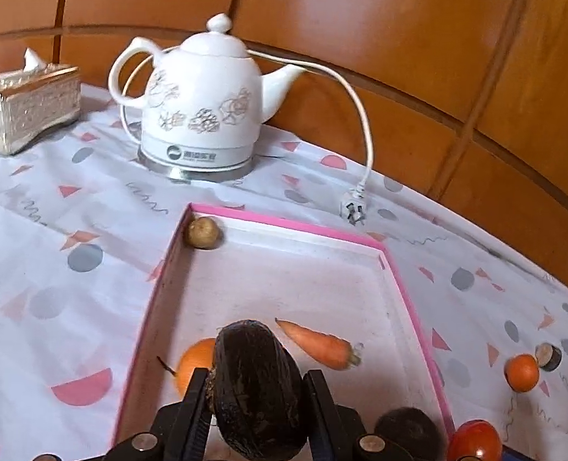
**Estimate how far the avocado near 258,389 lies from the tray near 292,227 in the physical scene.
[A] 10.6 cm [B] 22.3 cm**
B

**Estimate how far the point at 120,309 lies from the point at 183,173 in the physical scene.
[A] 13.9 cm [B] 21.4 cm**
B

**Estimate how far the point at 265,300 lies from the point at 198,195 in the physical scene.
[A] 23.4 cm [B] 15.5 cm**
B

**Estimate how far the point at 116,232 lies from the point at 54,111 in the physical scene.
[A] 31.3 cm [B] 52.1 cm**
A

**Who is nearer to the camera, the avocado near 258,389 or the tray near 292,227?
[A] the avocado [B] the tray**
A

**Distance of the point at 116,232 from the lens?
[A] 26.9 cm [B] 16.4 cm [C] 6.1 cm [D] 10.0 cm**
A

